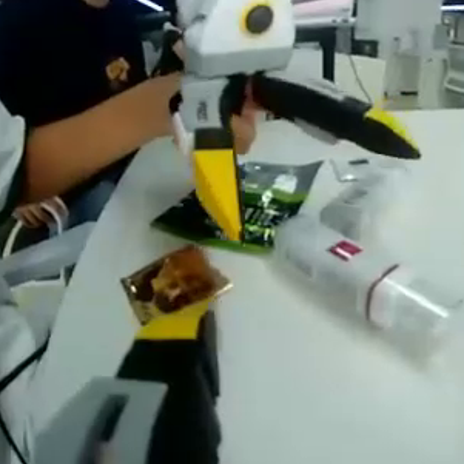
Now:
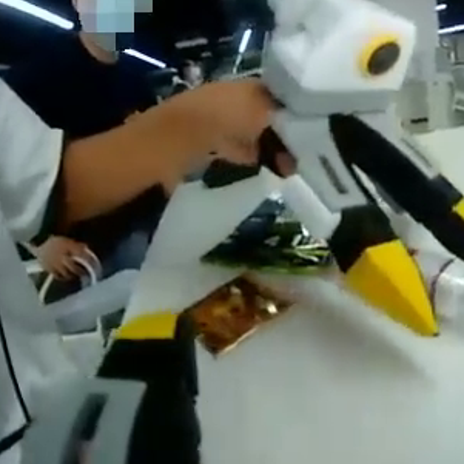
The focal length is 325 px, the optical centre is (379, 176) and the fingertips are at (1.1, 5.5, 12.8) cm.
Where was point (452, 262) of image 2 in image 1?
[396, 268]
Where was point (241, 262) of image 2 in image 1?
[190, 231]
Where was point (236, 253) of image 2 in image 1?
[186, 220]
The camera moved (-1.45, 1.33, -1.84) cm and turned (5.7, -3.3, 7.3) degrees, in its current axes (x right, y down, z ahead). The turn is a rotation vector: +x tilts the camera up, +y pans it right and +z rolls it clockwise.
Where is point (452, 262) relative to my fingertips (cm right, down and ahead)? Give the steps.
Match in image 1: (396, 268)
Lens distortion: small
Without the rotation = (396, 268) rotated by (-5.7, 3.3, -7.3) degrees = (430, 300)
Parallax in y = 300 - 262 = 38 px
Pixels from centre = 300 - 176 = 124 px
Depth = (focal length · move down - pixels from centre · move ahead) / parallax = (325 · 1.33 - 124 · (-1.84)) / 38 = (432.25 - (-228.16)) / 38 = 660.41 / 38 = 17.4 cm
Right of the camera ≈ 4.1 cm
Down from the camera ≈ 4.8 cm
Offset = (right, down, depth) - fingertips = (4.1, 4.8, 17.4) - (1.1, 5.5, 12.8) = (3.0, -0.7, 4.6) cm
Is that point where the fingertips would close? no
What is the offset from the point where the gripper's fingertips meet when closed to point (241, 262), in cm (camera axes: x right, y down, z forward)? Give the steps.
Match in image 1: (190, 231)
Lens distortion: too large to triangulate
Depth ≈ 24.0 cm
Right of the camera ≈ -11.2 cm
Down from the camera ≈ 7.0 cm
Offset = (right, down, depth) - fingertips = (-11.2, 7.0, 24.0) - (1.1, 5.5, 12.8) = (-12.3, 1.5, 11.2) cm
Is that point where the fingertips would close? no
